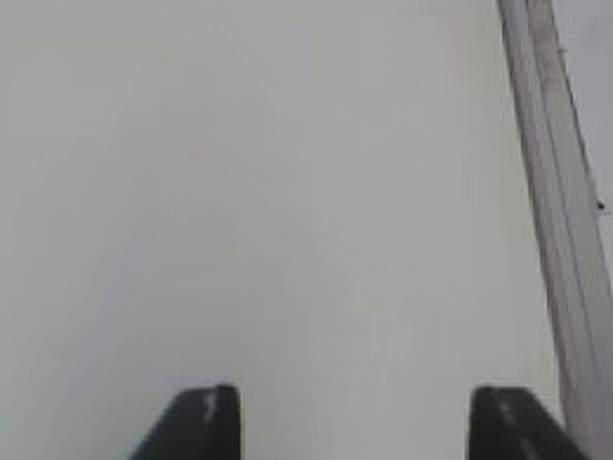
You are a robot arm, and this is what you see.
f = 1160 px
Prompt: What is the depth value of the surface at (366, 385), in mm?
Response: About 380 mm

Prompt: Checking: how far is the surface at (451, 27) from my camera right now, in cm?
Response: About 47.5 cm

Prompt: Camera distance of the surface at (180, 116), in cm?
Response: About 44.9 cm

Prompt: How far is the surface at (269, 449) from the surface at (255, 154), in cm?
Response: About 12.0 cm

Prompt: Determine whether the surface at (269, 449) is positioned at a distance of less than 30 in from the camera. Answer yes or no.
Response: Yes

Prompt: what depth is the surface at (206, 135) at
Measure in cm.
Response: About 44.3 cm

